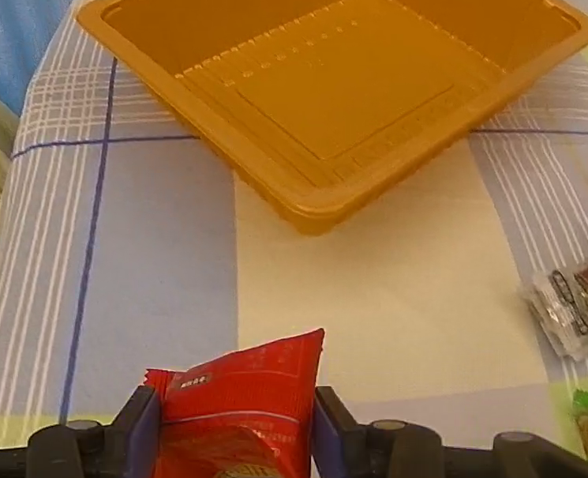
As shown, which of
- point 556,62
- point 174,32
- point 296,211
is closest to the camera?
point 296,211

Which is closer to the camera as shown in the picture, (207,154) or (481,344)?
(481,344)

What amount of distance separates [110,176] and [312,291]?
0.446 ft

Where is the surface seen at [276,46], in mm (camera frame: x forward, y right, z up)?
(404, -11, 137)

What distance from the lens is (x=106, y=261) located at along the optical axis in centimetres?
29.0

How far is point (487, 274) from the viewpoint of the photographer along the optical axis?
296 mm

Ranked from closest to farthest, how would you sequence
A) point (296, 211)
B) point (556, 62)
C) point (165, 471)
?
point (165, 471) → point (296, 211) → point (556, 62)

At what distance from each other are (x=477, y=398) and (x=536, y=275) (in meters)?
0.068

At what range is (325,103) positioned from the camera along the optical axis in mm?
369

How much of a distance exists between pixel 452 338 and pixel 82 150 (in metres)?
0.237

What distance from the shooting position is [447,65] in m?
0.402

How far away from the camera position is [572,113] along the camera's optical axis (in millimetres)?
387

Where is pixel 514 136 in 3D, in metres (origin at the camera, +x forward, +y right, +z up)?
(0.367, 0.146, 0.068)

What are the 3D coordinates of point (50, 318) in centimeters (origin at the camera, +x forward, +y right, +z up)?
(26.6, -11.7, -3.8)

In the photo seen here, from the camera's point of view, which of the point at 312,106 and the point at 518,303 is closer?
the point at 518,303

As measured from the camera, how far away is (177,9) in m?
0.357

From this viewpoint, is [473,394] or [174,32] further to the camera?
[174,32]

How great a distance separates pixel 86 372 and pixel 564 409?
223 millimetres

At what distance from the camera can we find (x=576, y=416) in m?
0.243

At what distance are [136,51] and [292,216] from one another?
0.121 metres

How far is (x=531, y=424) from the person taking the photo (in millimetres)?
244

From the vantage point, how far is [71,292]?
27.6 cm

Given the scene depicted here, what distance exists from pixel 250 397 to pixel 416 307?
6.25 inches
